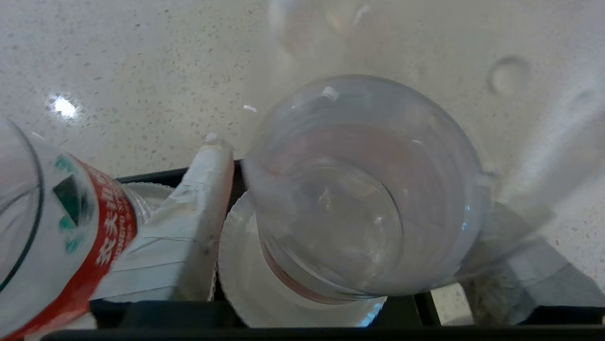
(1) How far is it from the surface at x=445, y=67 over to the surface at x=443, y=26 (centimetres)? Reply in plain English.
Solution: Straight-line distance, the surface at x=445, y=67 to the surface at x=443, y=26: 3.9 centimeters.
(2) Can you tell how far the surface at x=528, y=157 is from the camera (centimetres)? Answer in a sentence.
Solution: The distance between the lens and the surface at x=528, y=157 is 21.2 centimeters.
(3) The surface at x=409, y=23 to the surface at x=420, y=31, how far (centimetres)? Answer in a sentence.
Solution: A string stretched from the surface at x=409, y=23 to the surface at x=420, y=31 would measure 1.1 centimeters.
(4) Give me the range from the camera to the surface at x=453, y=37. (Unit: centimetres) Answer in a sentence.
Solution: The surface at x=453, y=37 is at a depth of 23.6 centimeters.
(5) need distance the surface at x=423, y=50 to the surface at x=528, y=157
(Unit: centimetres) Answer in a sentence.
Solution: distance from the surface at x=423, y=50 to the surface at x=528, y=157 is roughly 10.8 centimeters
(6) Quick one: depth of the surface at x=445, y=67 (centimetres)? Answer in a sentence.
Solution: The z-distance from the camera to the surface at x=445, y=67 is 22.8 centimeters.
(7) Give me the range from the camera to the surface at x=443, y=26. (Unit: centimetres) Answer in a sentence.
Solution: The distance between the lens and the surface at x=443, y=26 is 23.9 centimeters.
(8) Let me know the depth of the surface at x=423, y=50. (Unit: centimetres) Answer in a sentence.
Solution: The range from the camera to the surface at x=423, y=50 is 23.1 centimeters.
